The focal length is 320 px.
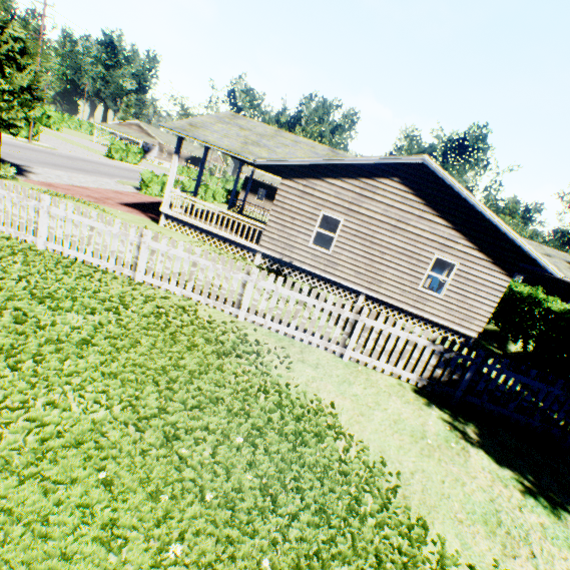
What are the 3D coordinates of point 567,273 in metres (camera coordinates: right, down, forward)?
(22.65, -0.88, 24.77)

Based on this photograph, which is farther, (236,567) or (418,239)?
(418,239)

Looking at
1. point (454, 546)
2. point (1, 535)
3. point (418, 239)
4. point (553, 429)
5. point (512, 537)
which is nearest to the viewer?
point (1, 535)

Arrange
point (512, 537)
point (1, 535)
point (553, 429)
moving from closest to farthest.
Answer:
point (1, 535) < point (512, 537) < point (553, 429)

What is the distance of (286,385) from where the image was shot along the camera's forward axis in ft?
16.9

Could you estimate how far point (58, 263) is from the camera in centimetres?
717

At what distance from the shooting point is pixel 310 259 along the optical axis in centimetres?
1419

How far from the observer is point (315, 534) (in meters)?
2.94

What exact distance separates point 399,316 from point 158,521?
12.8 metres

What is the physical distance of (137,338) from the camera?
16.8 ft

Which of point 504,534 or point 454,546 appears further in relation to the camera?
point 504,534

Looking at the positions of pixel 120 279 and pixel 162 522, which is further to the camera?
pixel 120 279

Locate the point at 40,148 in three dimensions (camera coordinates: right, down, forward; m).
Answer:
(-22.66, -12.65, 31.16)

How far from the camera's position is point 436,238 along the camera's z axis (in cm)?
1283

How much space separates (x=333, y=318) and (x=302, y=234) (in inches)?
311

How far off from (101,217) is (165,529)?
6472 mm

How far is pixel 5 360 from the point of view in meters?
3.82

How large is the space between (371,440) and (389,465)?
43cm

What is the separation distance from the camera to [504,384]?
20.9 ft

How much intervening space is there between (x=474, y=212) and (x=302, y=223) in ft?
22.5

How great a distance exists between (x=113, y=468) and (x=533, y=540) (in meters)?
4.95

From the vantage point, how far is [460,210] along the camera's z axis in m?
12.4

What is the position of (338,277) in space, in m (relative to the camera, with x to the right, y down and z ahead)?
(2.37, -0.30, 14.06)
